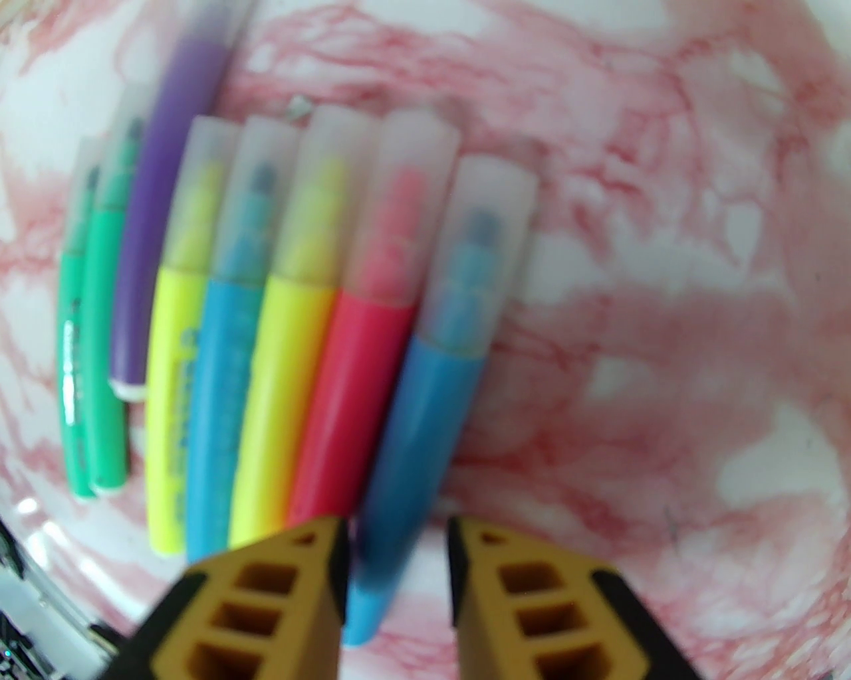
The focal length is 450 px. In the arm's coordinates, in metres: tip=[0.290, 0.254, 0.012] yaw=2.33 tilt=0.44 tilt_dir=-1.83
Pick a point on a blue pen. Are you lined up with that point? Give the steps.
Blue pen: pixel (425, 412)
Spot straight below the gripper: (408, 541)
Offset right in the image ~ 0.004 m
Offset up in the image ~ 0.032 m
Image right, in the arm's axes = (cos(yaw), sin(yaw)) = (cos(2.33), sin(2.33)) = (-0.688, 0.725)
Image up, in the arm's axes = (-sin(yaw), cos(yaw)) = (-0.725, -0.688)
Move = offset right * image right + offset up * image up = 0.004 * (-0.688, 0.725) + 0.032 * (-0.725, -0.688) = (-0.026, -0.019) m
Goal = tip + move = (0.290, 0.254) + (-0.026, -0.019) = (0.264, 0.235) m
Length of the move = sqrt((-0.026)**2 + (-0.019)**2) = 0.032 m
Lined up (within 0.02 m)? 0.032 >= 0.02, so no
